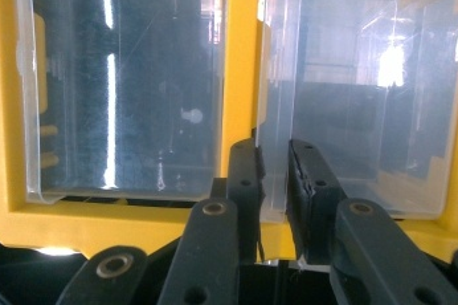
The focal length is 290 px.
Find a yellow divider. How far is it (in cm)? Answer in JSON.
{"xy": [241, 72], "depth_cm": 9.1}
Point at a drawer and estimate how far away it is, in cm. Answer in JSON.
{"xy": [354, 100], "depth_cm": 10.0}
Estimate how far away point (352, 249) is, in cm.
6.3
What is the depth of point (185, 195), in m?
0.103
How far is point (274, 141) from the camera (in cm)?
9.2
